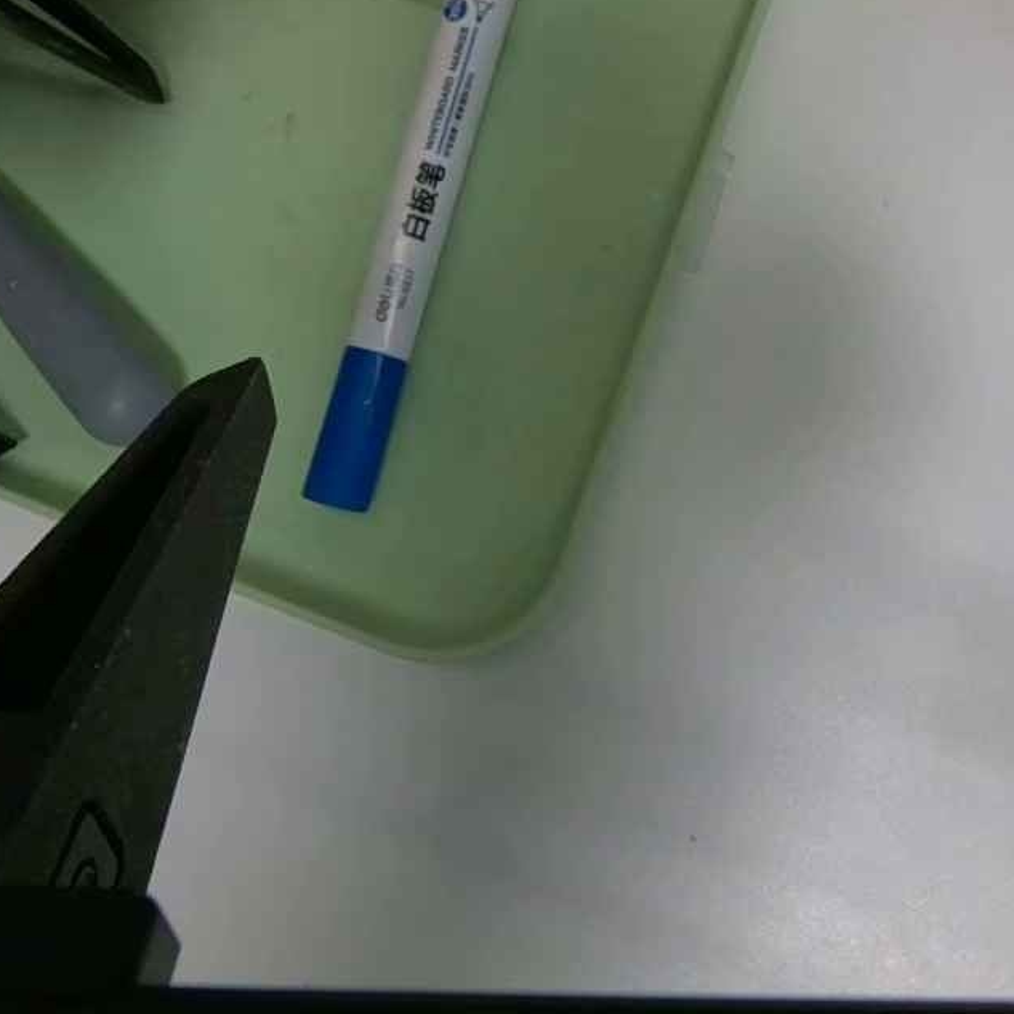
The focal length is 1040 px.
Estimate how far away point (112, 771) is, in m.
0.079
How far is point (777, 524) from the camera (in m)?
0.247
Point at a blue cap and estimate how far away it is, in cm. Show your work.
Location: (345, 471)
Opposite edges: (334, 506), (377, 353)
Size in the image = √((377 − 334)² + (506 − 353)²) = 159 px
Actual size ≈ 3.8 cm
Distance = focal length × actual size / size in the image = 1040 × 3.8 / 159 = 24.9 cm
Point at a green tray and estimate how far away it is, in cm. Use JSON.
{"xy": [209, 191], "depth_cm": 27.1}
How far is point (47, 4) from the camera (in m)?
0.237
